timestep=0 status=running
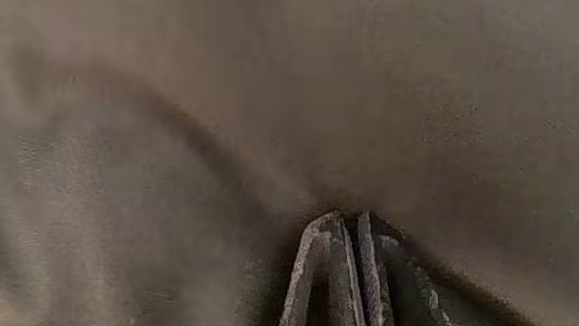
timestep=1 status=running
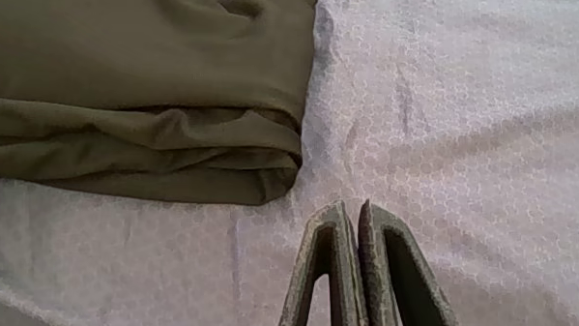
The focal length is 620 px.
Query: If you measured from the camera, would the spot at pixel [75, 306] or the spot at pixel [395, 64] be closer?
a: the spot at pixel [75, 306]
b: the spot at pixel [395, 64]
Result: a: the spot at pixel [75, 306]
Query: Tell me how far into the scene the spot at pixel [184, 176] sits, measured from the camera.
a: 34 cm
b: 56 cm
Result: a: 34 cm
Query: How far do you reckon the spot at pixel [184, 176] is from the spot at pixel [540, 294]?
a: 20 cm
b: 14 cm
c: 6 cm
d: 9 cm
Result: a: 20 cm
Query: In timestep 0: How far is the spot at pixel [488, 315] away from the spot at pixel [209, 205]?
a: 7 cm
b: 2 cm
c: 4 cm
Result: a: 7 cm
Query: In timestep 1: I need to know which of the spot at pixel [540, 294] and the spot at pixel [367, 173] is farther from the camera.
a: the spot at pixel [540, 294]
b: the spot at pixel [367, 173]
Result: b: the spot at pixel [367, 173]
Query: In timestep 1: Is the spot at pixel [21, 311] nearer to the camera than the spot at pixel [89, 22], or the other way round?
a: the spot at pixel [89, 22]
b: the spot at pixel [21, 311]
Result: b: the spot at pixel [21, 311]
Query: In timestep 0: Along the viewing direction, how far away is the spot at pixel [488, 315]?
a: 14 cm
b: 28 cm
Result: a: 14 cm
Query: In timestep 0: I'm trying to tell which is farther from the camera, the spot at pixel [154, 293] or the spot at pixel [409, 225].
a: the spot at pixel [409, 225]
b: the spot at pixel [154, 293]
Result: b: the spot at pixel [154, 293]
